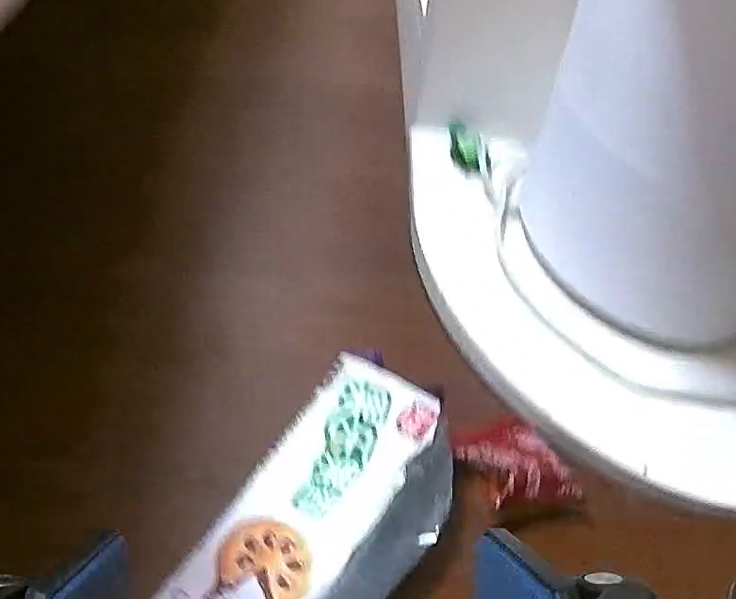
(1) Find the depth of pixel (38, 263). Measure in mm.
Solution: 379 mm
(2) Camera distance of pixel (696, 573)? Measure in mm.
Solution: 297 mm
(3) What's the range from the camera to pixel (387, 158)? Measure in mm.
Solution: 487 mm
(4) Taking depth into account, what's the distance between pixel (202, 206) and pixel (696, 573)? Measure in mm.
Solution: 354 mm
